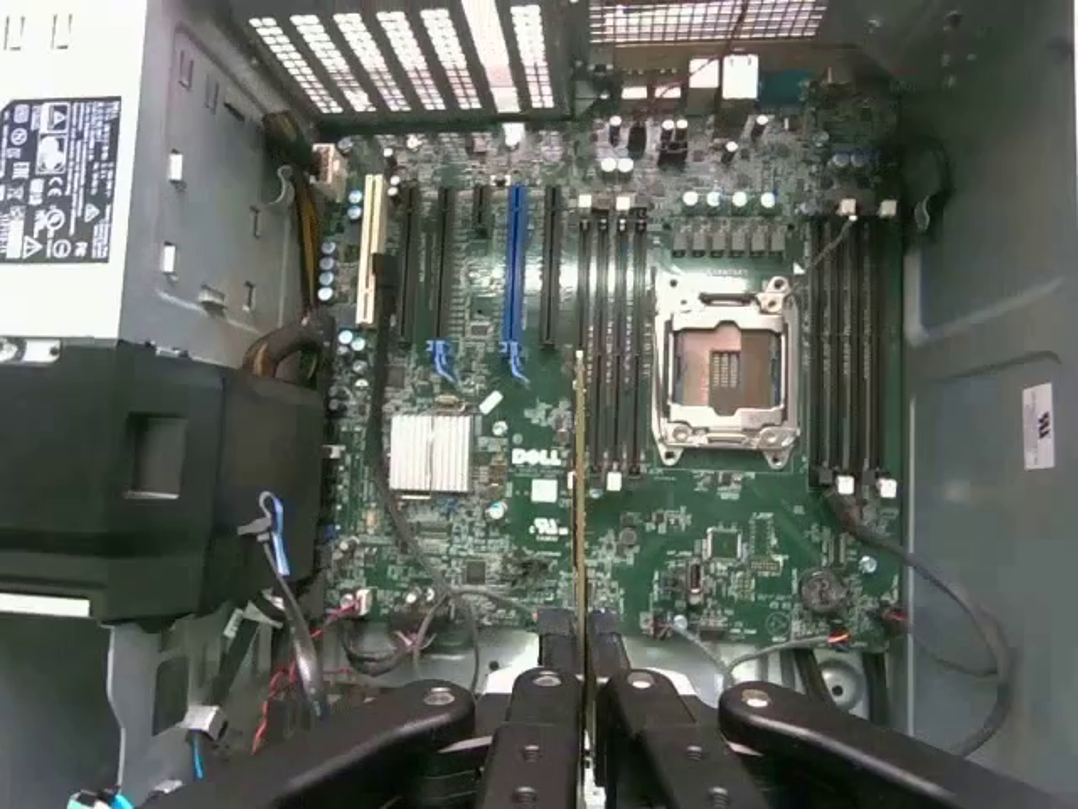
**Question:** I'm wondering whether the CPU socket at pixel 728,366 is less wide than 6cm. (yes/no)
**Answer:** No

